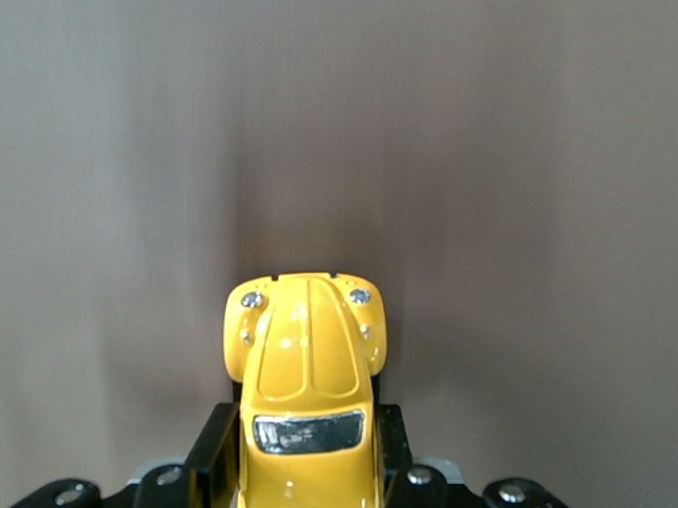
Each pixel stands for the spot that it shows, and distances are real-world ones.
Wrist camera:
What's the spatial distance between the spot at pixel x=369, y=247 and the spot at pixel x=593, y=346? 89 millimeters
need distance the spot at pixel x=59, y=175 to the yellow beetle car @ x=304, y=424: 100 millimeters
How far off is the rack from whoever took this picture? not in the image
